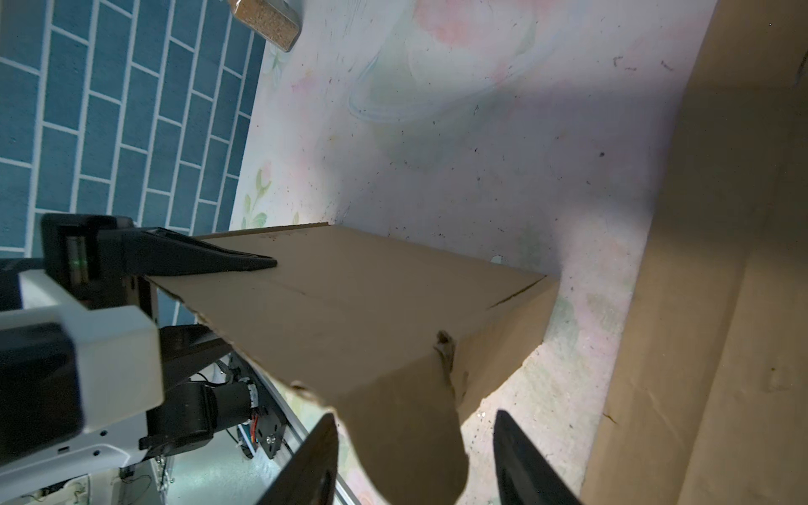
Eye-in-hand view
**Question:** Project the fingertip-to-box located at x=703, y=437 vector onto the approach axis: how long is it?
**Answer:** 4.4 cm.

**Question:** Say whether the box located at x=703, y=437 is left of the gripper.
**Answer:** No.

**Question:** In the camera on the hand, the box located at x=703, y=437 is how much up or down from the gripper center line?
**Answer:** Down by 7.5 cm.

